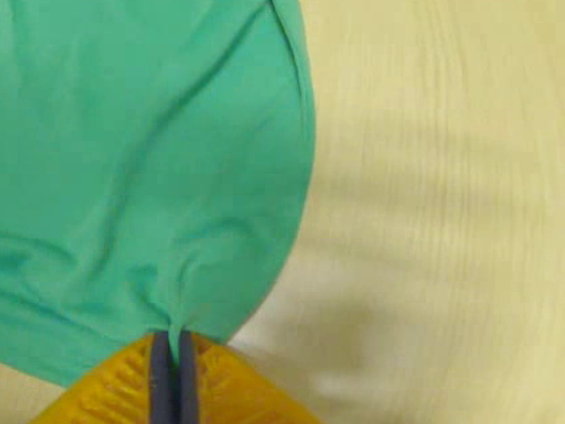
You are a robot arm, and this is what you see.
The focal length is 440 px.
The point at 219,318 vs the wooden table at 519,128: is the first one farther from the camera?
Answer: No.
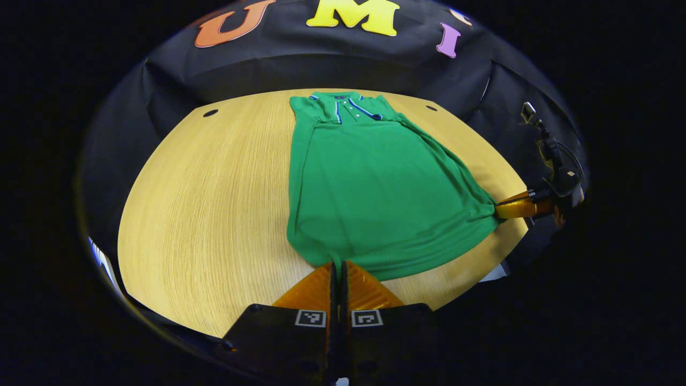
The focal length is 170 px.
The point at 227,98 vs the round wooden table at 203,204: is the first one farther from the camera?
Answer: Yes.
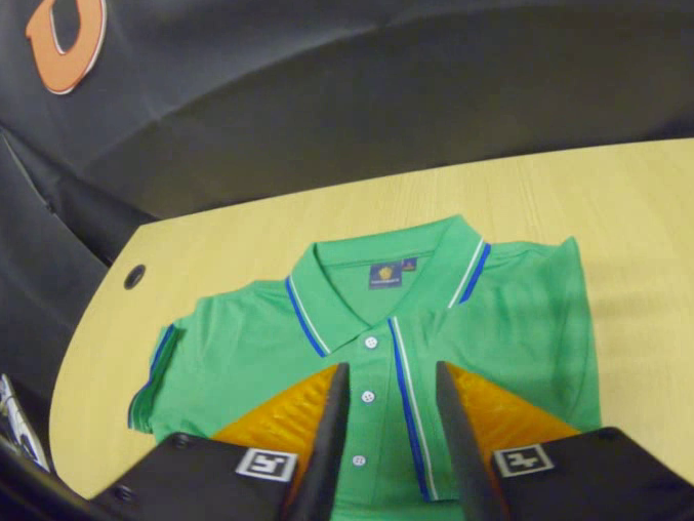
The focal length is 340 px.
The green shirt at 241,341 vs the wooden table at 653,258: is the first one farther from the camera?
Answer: Yes.
